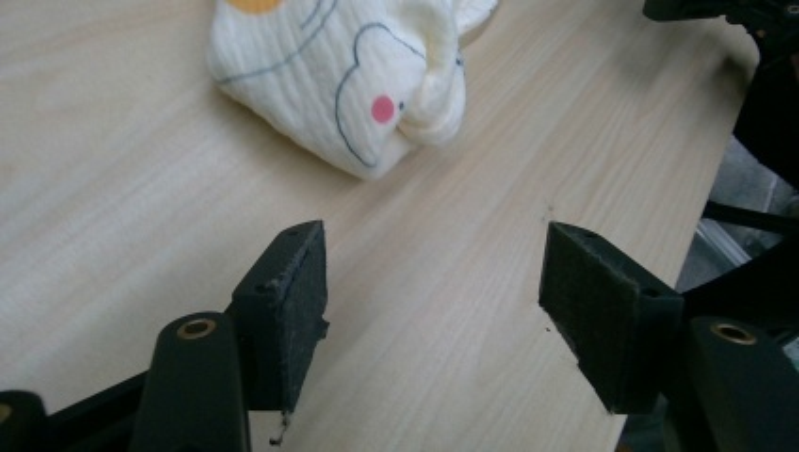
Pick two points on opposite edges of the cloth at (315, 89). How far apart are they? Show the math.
Physical size ~ 9.0 cm
Edges: (223, 89), (464, 89)
Size in pixels = 464 - 223 = 241 px
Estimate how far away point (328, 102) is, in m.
0.14
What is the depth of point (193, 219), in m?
0.14
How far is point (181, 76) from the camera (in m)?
0.16
